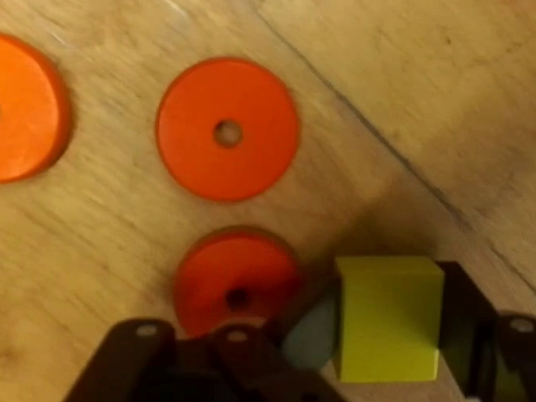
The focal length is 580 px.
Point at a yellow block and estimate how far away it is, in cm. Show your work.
Position in the image: (392, 286)
Edges: (390, 256), (390, 381)
Size in the image = 381 − 256 = 125 px
Real size ≈ 3.3 cm
Distance from the camera = focal length × real size / size in the image = 580 × 3.3 / 125 = 15.3 cm
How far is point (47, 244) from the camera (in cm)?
16.1
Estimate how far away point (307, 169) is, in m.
0.161
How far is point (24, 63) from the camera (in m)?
0.138
